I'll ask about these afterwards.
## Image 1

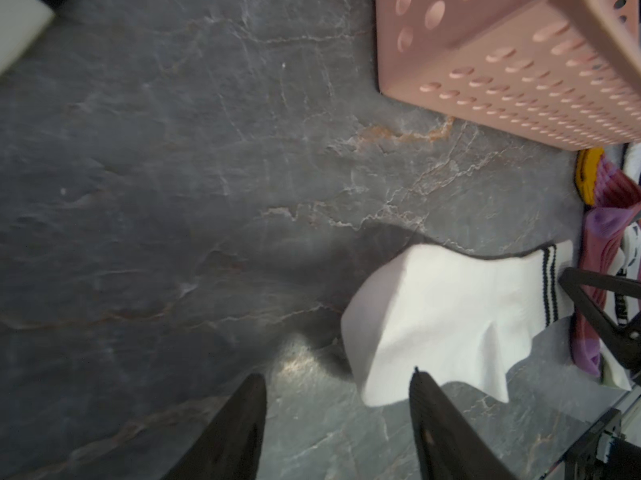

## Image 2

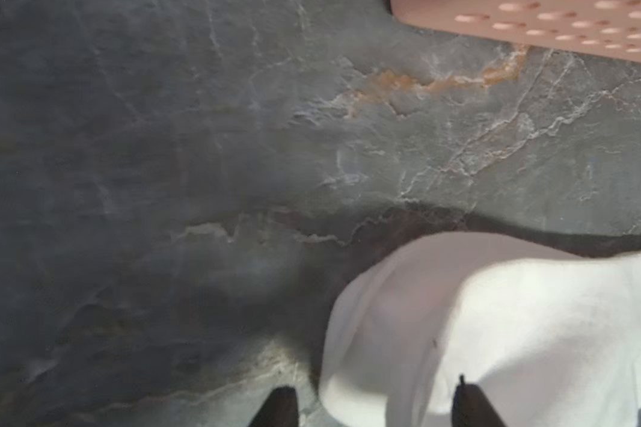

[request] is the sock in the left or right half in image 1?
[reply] Right.
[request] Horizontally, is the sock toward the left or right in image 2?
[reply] Right.
